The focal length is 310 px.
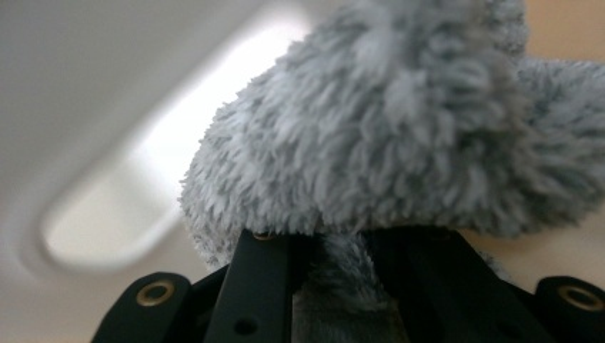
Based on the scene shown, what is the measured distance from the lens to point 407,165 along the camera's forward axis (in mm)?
61

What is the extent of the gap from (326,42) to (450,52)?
23mm

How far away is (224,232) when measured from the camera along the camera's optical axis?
3.27 inches

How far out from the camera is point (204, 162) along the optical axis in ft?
0.276

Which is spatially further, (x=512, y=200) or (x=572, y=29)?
(x=572, y=29)

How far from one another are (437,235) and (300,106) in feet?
0.144

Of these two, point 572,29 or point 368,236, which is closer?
point 368,236

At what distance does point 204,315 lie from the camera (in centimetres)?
6.6

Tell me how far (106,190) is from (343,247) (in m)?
0.242

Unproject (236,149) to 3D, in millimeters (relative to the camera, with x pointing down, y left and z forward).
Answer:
(-5, 16, 74)

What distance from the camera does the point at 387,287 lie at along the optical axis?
0.248ft

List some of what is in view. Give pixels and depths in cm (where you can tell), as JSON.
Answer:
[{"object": "bin", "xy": [107, 107]}, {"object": "grey cloth", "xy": [400, 129], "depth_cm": 5.9}]

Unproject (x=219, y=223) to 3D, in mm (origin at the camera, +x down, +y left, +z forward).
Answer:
(14, 22, 83)

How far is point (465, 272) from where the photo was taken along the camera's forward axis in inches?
2.37

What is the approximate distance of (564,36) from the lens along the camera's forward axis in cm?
17.4

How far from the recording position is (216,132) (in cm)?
8.2

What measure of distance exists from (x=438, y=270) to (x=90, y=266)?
24.2 centimetres
